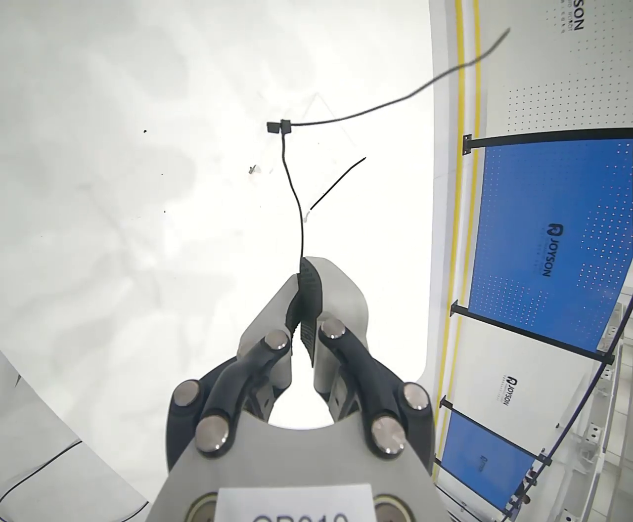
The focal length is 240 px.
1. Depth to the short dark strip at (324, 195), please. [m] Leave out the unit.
0.302
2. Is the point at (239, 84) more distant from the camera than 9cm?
Yes
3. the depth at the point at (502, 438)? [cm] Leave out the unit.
234.9
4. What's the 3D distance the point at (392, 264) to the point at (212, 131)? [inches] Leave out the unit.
13.2
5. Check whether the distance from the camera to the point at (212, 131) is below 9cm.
No
